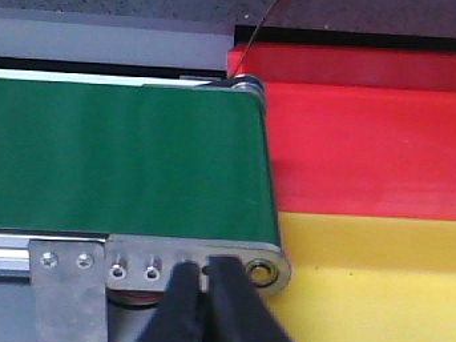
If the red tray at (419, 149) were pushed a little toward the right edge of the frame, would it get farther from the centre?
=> yes
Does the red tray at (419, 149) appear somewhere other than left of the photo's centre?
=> yes
